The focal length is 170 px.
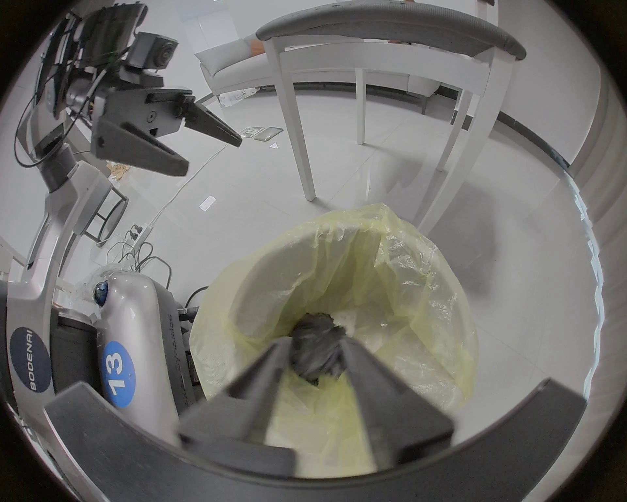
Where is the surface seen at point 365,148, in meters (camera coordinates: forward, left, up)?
(0.609, -0.214, 0.419)

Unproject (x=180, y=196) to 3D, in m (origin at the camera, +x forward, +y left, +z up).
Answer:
(0.693, 0.668, 0.277)

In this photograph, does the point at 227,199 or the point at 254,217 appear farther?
the point at 227,199

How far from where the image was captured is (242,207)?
56.1 cm

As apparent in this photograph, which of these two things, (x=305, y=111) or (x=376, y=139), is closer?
(x=376, y=139)

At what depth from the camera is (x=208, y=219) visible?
570mm

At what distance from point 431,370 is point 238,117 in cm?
168.4

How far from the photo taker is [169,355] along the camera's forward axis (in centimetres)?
17.4

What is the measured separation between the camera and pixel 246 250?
0.48 metres

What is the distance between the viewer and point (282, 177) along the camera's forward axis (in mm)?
594

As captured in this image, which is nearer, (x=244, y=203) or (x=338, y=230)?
(x=338, y=230)

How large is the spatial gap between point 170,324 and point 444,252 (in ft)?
1.98

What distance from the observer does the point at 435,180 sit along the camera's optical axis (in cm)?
48.1

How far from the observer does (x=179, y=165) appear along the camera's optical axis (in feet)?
0.25

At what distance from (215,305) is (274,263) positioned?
0.243ft

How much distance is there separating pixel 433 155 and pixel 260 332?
32.39 inches

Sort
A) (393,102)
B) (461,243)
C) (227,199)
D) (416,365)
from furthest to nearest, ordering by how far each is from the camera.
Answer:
1. (393,102)
2. (227,199)
3. (461,243)
4. (416,365)

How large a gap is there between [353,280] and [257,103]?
1791 millimetres

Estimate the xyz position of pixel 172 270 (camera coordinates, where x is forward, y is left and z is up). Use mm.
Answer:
(494, 503, -67)

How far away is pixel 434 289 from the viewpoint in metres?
0.13

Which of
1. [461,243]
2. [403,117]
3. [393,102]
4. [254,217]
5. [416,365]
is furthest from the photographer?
[393,102]

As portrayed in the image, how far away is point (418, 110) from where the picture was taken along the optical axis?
0.76m

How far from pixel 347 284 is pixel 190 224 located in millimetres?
664
